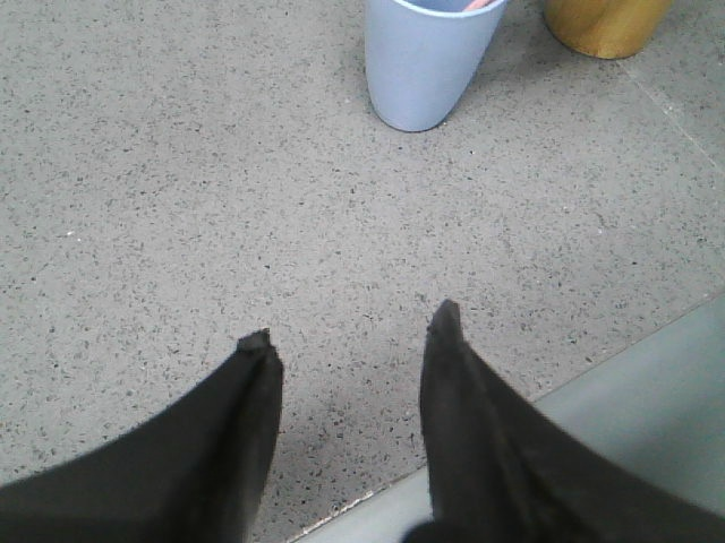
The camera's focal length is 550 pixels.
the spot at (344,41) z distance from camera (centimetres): 40.8
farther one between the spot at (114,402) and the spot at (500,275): spot at (500,275)
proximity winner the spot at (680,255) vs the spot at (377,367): spot at (377,367)
